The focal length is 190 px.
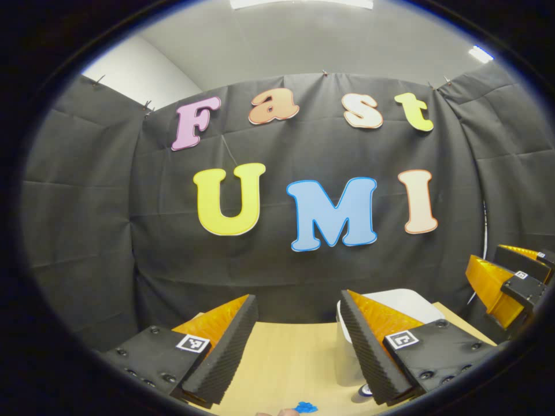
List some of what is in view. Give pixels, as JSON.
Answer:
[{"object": "small blue crumpled scrap", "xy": [305, 408]}, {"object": "bin", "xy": [407, 301]}]

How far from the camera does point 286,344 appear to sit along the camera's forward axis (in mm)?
528

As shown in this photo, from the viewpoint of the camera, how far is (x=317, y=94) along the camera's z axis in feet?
2.768

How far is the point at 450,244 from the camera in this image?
587 mm

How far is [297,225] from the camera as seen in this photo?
76.6 centimetres

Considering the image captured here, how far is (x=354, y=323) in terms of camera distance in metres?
0.085

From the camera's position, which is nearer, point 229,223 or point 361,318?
point 361,318

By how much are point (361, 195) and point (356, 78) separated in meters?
0.878

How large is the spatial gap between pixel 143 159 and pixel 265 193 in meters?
0.883

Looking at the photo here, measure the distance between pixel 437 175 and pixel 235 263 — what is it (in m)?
1.110

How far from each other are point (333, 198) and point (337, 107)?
1.887 feet

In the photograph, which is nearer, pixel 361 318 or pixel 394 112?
pixel 361 318

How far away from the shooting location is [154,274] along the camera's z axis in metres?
0.834

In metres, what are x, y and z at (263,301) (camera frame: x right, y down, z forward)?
(-0.072, 0.489, 0.757)

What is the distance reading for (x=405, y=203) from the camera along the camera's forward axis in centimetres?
71.5

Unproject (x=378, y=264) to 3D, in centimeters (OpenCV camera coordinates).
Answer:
(45.0, 29.1, 70.6)

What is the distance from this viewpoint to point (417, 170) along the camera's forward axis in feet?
2.291
